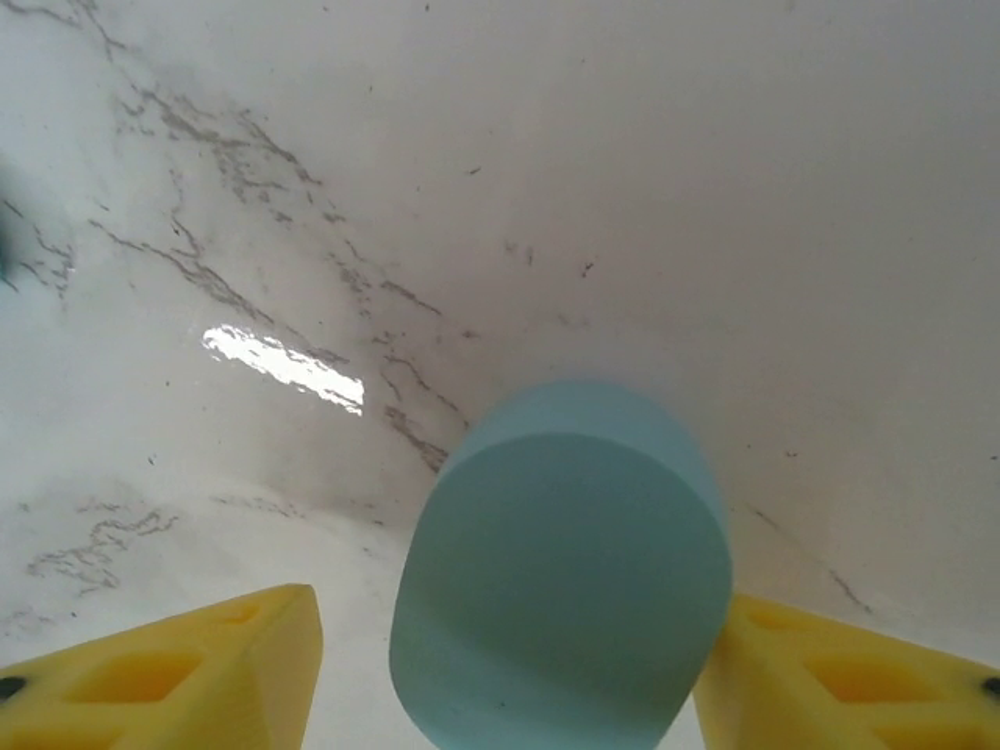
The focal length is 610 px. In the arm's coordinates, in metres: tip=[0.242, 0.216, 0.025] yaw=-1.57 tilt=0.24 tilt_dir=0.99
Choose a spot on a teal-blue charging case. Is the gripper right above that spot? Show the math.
Teal-blue charging case: pixel (563, 578)
Where the gripper would land: (509, 607)
Gap right in the picture ≈ 0.009 m
Gap up in the picture ≈ 0.014 m
Picture right, in the arm's axes = (cos(yaw), sin(yaw)) = (cos(-1.57), sin(-1.57)) = (0.001, -1.000)
Picture up, in the arm's axes = (-sin(yaw), cos(yaw)) = (1.000, 0.001)
Move = gap right × picture right + gap up × picture up = 0.009 × (0.001, -1.000) + 0.014 × (1.000, 0.001) = (0.014, -0.009) m
Target = tip + move = (0.242, 0.216) + (0.014, -0.009) = (0.256, 0.207) m
Length of the move = √(0.014² + (-0.009)²) = 0.017 m
Lined up (within 0.02 m)? 0.017 < 0.02, so yes
